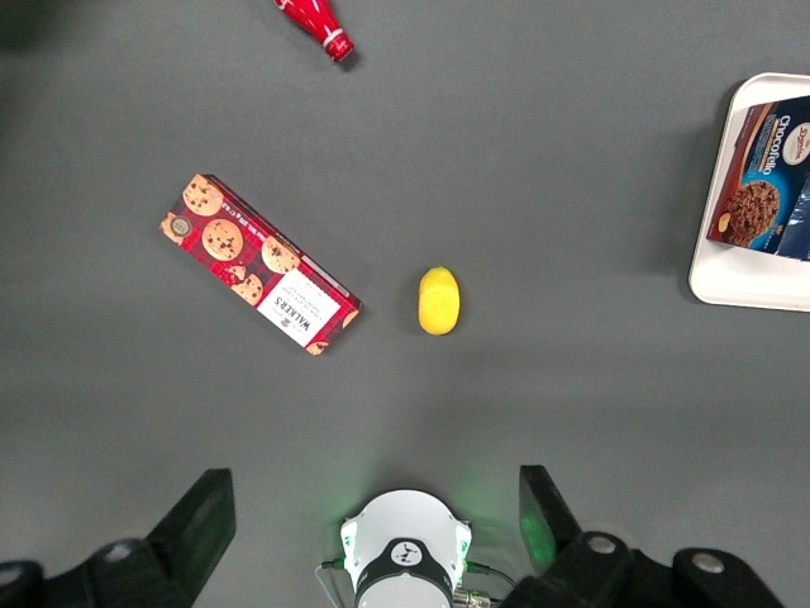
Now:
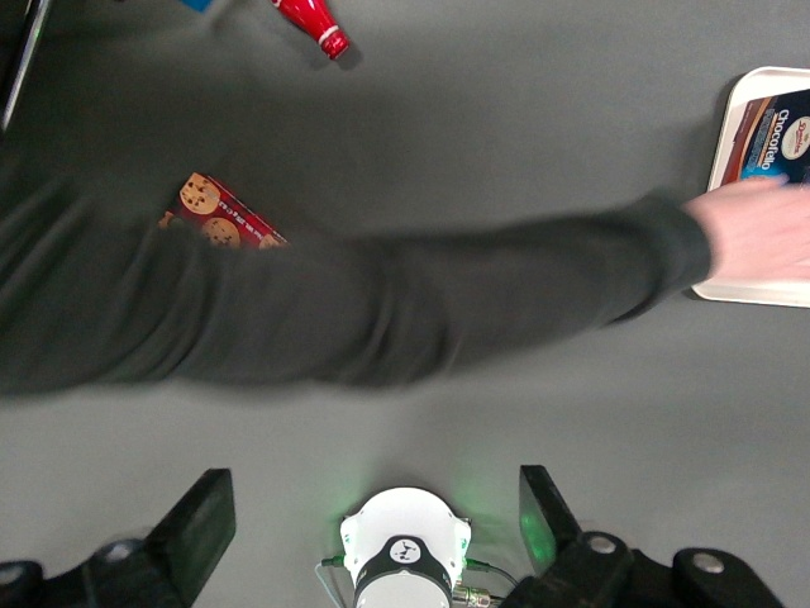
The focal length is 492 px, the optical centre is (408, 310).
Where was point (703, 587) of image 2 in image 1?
on the gripper
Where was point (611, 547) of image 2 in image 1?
on the gripper
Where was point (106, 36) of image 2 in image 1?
out of view
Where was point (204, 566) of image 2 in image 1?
on the gripper
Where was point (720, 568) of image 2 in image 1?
on the gripper
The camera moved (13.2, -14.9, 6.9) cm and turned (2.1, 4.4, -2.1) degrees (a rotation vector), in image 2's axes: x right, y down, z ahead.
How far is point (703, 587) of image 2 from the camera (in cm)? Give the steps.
Same point in image 1: it moves with the camera, so can't triangulate
Depth by eye ≈ 8.8 cm
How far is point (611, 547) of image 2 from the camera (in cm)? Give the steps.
Same point in image 1: it moves with the camera, so can't triangulate
Depth by eye ≈ 10.1 cm
